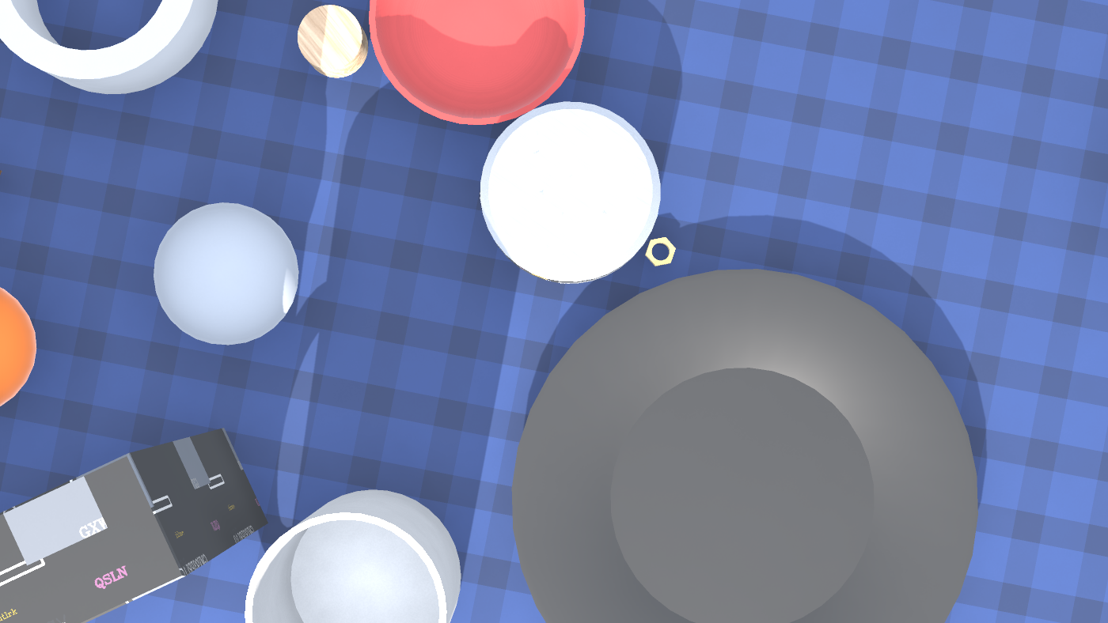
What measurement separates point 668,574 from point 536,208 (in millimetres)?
189

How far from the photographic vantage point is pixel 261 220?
2.575ft

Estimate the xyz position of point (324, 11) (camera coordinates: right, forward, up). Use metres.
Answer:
(-0.109, 0.806, 0.142)

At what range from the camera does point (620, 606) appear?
819 millimetres

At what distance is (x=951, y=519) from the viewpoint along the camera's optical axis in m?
0.815

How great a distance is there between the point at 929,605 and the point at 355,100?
0.369 meters

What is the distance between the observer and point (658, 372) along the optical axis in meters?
0.822

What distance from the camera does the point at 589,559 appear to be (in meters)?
0.819

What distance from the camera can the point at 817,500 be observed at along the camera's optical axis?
82.5 cm

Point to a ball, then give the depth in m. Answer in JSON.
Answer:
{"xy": [225, 273], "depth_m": 0.765}

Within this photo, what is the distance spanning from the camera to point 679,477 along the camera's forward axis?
2.707 feet

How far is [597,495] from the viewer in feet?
2.699

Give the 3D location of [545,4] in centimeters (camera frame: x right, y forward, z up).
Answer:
(-0.4, 82.6, 14.9)

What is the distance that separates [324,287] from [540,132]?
0.132 metres

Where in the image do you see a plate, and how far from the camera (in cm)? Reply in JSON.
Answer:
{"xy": [745, 464], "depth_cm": 82.5}

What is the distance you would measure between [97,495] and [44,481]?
0.664ft
